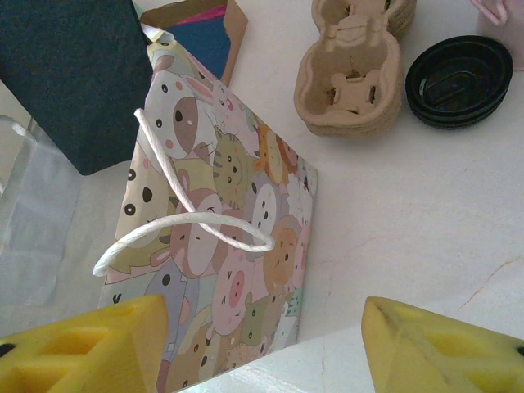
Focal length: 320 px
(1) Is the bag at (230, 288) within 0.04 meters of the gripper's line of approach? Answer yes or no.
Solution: No
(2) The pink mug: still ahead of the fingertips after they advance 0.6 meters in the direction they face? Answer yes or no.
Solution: No
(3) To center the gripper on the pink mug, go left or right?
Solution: Right
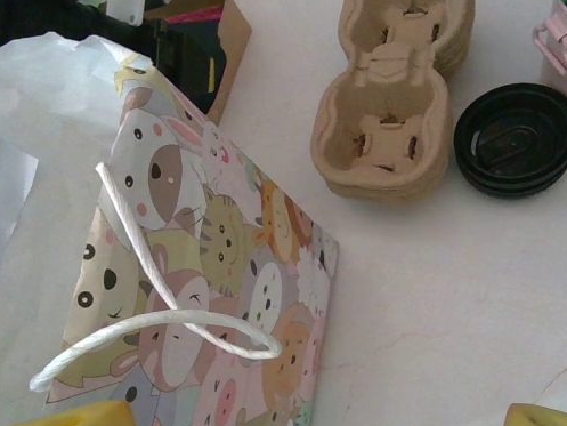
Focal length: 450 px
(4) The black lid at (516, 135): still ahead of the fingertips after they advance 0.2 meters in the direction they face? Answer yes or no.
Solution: Yes
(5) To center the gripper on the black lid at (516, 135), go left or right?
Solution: Right
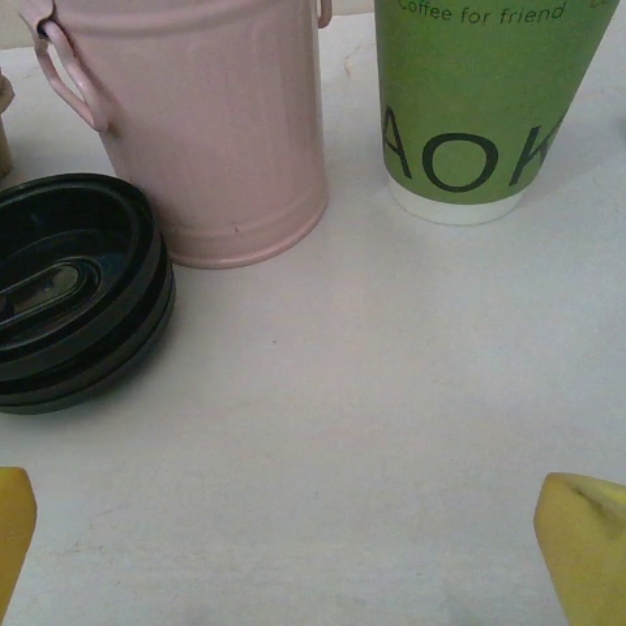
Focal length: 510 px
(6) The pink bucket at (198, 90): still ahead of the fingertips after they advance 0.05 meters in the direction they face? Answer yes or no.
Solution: Yes
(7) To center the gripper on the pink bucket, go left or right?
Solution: Left
